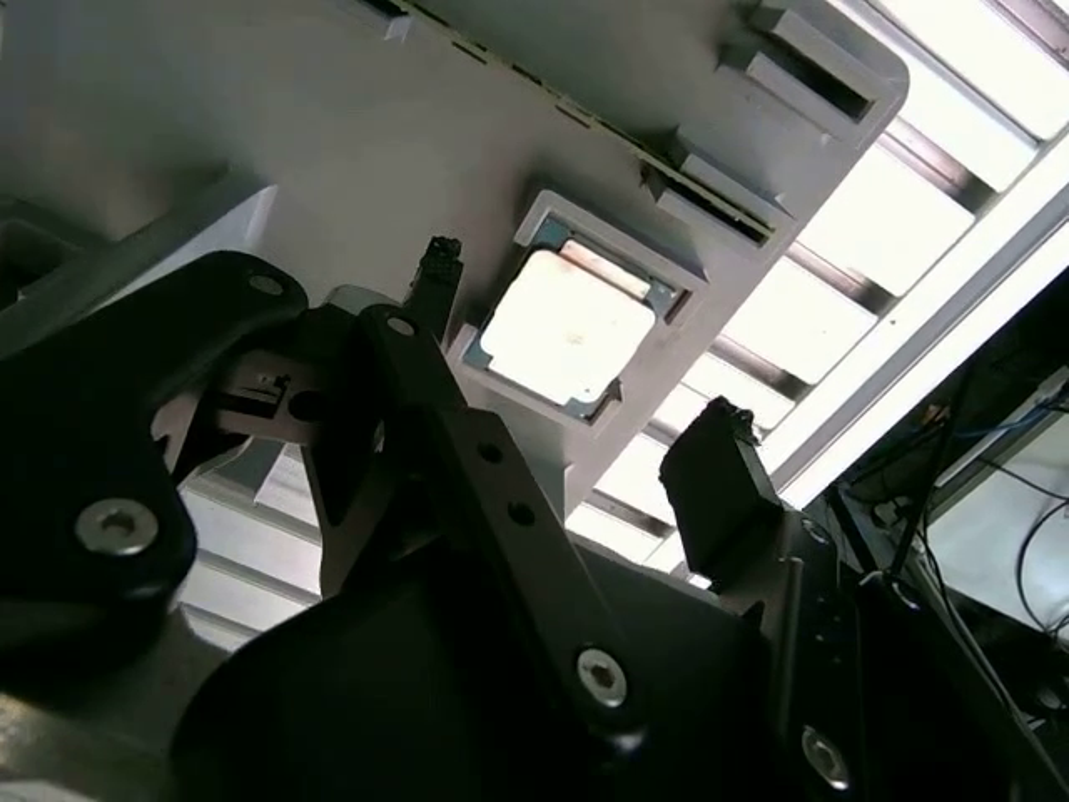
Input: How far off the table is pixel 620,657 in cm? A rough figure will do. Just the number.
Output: 16
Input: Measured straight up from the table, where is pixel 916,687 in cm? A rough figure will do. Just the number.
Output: 14
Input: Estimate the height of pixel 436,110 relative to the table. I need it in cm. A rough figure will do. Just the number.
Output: 0
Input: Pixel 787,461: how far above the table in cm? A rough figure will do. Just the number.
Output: 0
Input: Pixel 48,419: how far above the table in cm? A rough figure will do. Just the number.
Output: 14
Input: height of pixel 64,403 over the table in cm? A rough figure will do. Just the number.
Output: 14
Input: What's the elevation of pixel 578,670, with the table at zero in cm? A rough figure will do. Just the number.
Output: 16
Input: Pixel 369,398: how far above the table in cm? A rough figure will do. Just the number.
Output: 11
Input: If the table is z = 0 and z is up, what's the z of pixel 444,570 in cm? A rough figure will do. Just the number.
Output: 14
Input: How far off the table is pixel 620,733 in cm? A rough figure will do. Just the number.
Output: 16
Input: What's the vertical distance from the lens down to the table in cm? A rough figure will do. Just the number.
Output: 20
